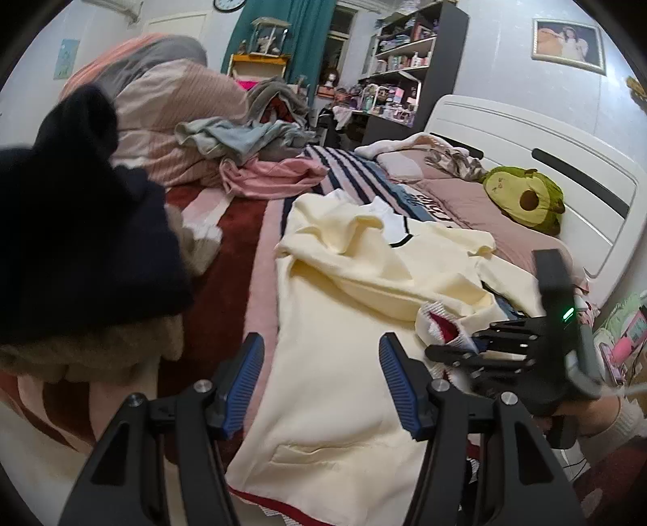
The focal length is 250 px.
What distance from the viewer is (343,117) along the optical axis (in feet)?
5.586

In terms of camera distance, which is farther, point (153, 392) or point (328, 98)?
point (328, 98)

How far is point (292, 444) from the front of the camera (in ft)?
0.518

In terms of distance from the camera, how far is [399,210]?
2.193 ft

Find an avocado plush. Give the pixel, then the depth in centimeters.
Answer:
[525,202], 64.2 centimeters

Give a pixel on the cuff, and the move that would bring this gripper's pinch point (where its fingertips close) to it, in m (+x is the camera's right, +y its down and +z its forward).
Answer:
(439, 323), offset (0.120, 0.016, 0.098)

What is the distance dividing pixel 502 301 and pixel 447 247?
0.512 ft

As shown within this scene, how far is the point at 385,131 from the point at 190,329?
1.691 metres

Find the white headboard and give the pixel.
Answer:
(525, 133)

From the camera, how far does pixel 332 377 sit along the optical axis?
203mm

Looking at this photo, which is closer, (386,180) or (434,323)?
(434,323)

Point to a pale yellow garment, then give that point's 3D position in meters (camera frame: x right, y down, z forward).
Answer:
(347, 363), at (0.023, 0.083, 0.216)

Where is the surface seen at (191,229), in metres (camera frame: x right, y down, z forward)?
(-0.170, -0.057, 0.288)

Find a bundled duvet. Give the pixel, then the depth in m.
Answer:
[169, 113], 0.416 m

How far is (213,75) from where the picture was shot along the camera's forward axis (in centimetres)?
46.6

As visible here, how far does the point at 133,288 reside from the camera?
0.101m

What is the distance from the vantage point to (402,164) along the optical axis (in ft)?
3.316

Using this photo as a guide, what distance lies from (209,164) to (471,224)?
72.8cm

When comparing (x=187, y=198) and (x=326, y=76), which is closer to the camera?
(x=187, y=198)

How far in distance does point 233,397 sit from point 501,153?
4.426 ft

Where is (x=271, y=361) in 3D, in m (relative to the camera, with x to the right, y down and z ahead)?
(-0.044, 0.077, 0.205)

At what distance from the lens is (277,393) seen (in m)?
0.180
